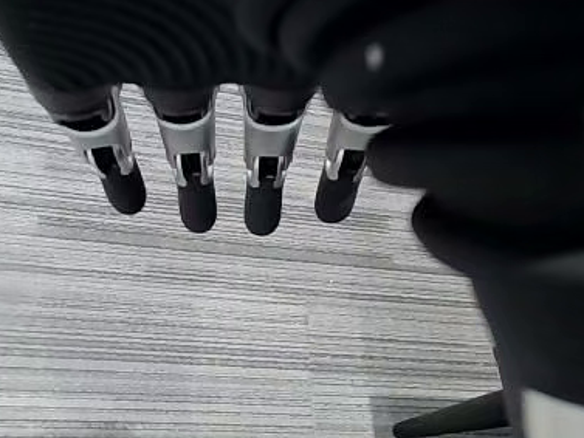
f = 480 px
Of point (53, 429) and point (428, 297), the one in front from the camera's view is point (53, 429).
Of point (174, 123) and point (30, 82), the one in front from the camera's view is point (30, 82).
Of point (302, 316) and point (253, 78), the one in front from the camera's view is point (253, 78).
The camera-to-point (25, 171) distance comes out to 615 mm.
